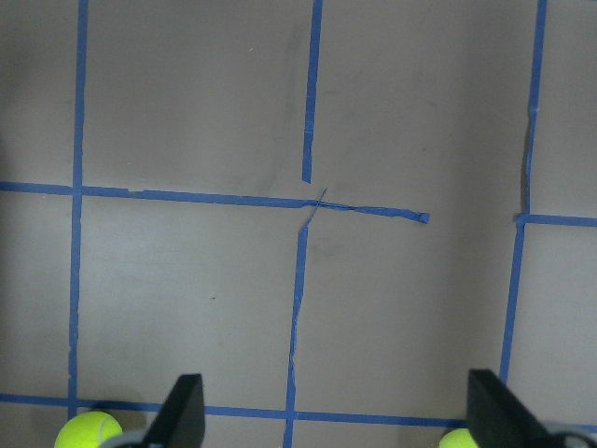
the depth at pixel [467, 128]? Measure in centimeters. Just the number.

46.2

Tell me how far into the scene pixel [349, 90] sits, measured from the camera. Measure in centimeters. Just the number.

45.7

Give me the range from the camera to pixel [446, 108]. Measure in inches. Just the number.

18.1

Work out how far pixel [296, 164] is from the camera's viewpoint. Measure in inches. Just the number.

18.2

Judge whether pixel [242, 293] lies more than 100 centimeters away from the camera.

No.

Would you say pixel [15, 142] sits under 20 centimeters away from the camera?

No.

